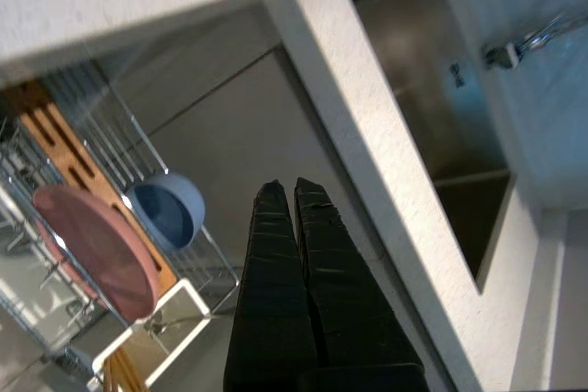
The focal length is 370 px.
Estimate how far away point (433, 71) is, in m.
0.808
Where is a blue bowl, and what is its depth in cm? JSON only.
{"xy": [170, 209], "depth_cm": 50.7}
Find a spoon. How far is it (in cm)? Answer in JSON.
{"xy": [158, 326], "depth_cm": 46.5}
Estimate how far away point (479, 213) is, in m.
0.716
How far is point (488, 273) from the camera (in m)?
0.563
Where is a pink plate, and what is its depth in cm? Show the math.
Pixel: (98, 248)
Edge pixels: (57, 186), (155, 307)
Size in pixels = √((155 - 57)² + (307 - 186)²) = 156 px
Real size ≈ 17.5 cm
Distance = focal length × real size / size in pixels = 370 × 17.5 / 156 = 41.5 cm
